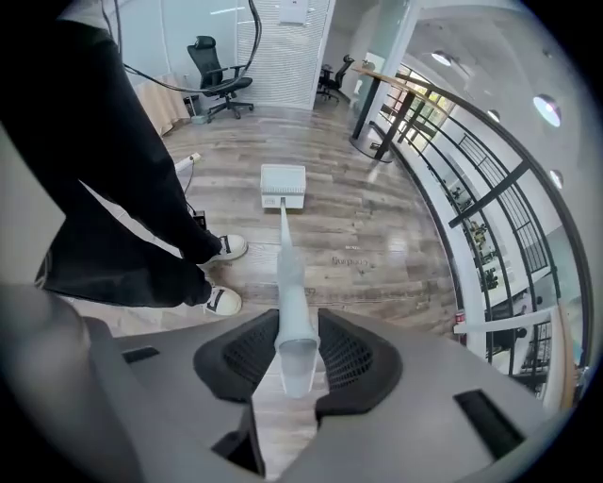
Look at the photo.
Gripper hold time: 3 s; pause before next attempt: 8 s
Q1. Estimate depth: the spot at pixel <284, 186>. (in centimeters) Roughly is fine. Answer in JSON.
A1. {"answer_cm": 71}

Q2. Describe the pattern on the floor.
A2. Wood-grain planks

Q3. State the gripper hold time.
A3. 3 s

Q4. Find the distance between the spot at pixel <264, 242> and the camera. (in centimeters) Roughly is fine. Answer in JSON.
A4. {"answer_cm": 70}

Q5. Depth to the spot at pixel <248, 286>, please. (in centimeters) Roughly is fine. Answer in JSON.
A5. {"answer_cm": 60}

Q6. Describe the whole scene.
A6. A gripper holds a pale, tapered object above a wooden floor, with a white rectangular container standing ahead of it. A person in dark trousers and light shoes stands on the left. Office chairs are in the background, and a dark railing curves along the right side overlooking a lower level.

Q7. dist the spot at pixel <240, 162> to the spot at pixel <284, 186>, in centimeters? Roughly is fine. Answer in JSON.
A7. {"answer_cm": 52}

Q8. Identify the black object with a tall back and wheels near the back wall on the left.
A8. It is a black office chair.

